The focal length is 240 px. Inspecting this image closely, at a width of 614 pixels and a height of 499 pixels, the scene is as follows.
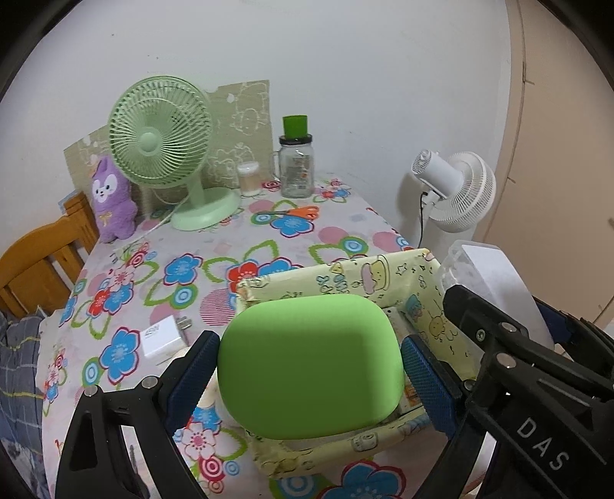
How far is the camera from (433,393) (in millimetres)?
72

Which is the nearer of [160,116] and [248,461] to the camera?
[248,461]

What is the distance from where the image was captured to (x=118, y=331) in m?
0.265

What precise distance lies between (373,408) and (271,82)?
638 millimetres

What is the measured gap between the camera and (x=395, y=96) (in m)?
0.544

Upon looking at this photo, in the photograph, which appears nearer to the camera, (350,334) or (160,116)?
(350,334)

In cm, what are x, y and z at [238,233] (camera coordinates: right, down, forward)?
(-13.3, -6.5, 42.9)

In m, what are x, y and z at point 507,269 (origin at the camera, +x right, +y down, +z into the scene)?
(0.120, 0.001, 0.106)

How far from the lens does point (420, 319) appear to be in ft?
0.778

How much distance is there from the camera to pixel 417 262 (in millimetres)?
233

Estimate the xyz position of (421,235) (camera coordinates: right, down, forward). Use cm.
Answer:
(38.0, -11.0, 73.8)

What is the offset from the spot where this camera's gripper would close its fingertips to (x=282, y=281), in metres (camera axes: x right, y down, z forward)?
(-0.023, -0.024, 0.074)

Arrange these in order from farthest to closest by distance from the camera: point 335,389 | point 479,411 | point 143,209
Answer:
point 143,209 > point 335,389 > point 479,411

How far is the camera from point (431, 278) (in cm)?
21.8

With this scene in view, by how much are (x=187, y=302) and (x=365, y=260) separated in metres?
0.253

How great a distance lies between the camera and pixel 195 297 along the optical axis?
317mm

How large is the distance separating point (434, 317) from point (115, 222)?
0.640 metres

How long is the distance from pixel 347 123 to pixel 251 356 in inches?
26.20

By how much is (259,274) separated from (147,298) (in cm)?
19.3

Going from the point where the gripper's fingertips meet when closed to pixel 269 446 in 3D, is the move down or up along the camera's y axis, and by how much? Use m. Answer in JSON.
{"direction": "down", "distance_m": 0.073}

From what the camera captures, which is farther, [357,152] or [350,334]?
[357,152]

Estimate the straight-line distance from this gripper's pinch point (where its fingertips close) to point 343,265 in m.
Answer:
0.096

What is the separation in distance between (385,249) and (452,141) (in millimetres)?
702

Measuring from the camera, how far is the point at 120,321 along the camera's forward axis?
0.279 meters

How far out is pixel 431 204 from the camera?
2.176 feet

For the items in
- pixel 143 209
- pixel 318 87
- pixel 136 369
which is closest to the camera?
pixel 136 369

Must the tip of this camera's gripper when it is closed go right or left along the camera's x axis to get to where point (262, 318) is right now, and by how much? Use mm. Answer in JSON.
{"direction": "left", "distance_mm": 23}
